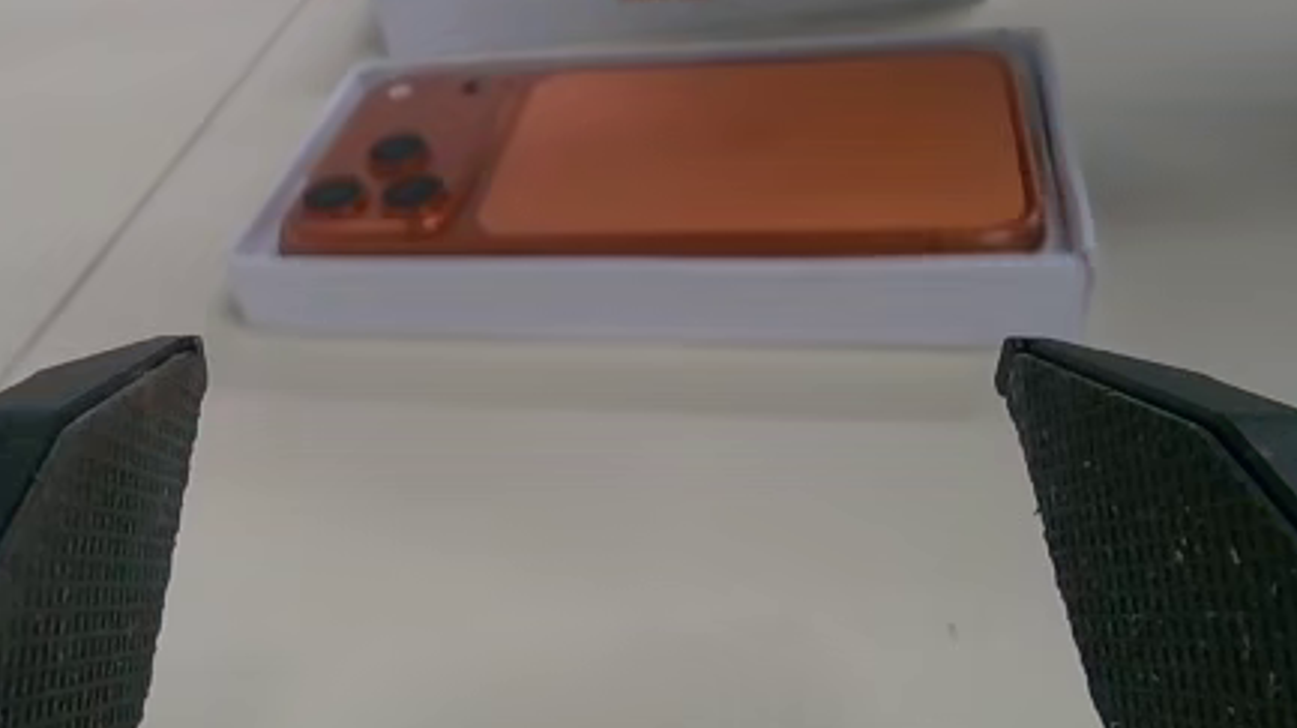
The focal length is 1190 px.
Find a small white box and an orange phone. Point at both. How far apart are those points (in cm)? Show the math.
Small white box: pixel (561, 298), depth ~ 24.2 cm
Orange phone: pixel (486, 193), depth ~ 25.9 cm
Gap in the image plane ~ 2.7 cm
Depth gap = 25.9 - 24.2 = 1.7 cm
Distance = sqrt(gap in the image plane**2 + depth gap**2) = sqrt(2.7**2 + 1.7**2) = 3.2 cm
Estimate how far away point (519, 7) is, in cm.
35.8
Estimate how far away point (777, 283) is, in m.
0.23
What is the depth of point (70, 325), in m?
0.29
